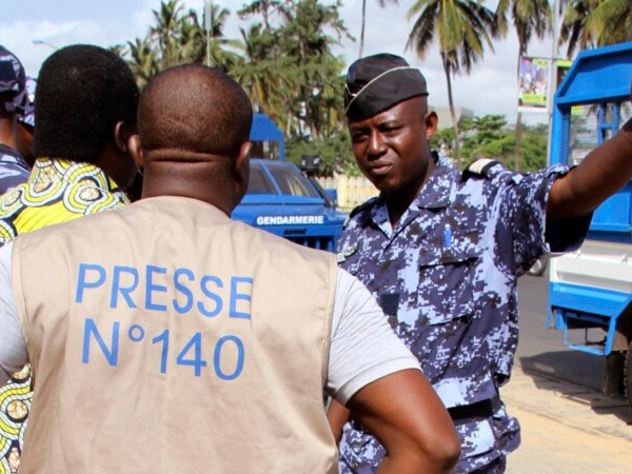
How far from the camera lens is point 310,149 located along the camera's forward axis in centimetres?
4185

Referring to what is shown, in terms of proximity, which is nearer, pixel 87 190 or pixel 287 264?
pixel 287 264

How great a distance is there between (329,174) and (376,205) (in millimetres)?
32060

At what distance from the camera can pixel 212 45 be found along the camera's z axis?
1768 inches

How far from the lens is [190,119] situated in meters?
1.42

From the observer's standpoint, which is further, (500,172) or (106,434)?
(500,172)

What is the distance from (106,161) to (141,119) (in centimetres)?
63

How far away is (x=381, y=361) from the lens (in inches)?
53.4

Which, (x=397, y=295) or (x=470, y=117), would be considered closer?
(x=397, y=295)

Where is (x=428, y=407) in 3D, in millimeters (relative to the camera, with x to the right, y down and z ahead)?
(172, 261, 1338)

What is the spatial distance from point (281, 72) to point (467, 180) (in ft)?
138

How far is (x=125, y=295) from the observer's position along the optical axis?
1.31 metres

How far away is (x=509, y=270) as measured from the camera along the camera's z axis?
2390 mm

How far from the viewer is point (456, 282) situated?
240cm

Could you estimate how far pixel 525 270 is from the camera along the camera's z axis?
2.44m

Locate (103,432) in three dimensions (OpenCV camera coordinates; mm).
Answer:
(-319, 293, 1296)

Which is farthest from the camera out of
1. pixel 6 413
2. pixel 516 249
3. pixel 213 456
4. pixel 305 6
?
pixel 305 6

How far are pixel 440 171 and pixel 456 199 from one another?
0.13 meters

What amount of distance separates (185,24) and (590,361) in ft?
138

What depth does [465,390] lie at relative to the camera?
2346 mm

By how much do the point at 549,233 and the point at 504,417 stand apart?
56 cm

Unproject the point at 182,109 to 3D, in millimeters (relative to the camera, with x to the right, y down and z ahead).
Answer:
(-219, -211, 1424)

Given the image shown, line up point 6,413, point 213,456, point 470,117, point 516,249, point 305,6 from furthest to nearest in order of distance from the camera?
point 470,117 > point 305,6 > point 516,249 > point 6,413 > point 213,456
